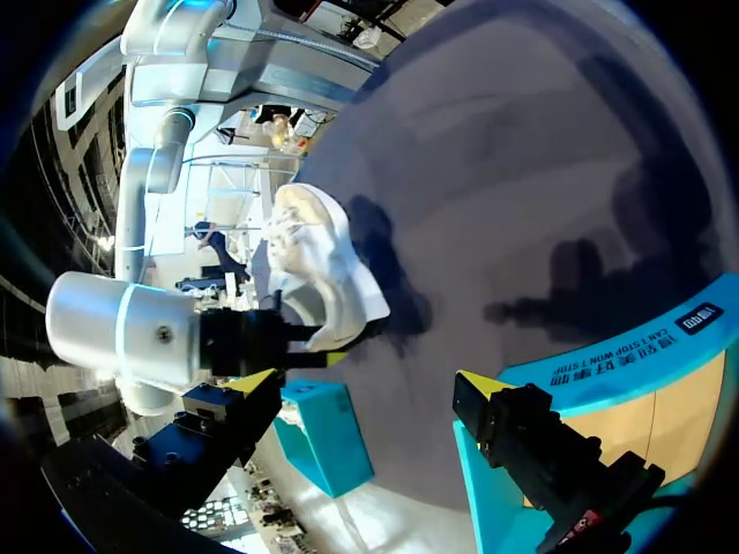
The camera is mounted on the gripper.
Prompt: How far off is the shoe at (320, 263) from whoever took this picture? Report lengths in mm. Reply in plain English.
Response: Along the camera's viewing axis, the shoe at (320, 263) is 312 mm out.

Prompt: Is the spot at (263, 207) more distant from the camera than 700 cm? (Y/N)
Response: N

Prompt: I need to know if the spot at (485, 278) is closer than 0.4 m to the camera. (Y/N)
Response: Y

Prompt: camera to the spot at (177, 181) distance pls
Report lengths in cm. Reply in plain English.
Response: From the viewpoint of this photo, the spot at (177, 181) is 45.4 cm away.

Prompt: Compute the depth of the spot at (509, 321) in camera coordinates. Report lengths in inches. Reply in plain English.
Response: Looking through the camera, the spot at (509, 321) is about 10.8 in away.

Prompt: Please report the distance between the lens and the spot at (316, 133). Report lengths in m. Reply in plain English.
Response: The spot at (316, 133) sits 2.123 m from the camera.

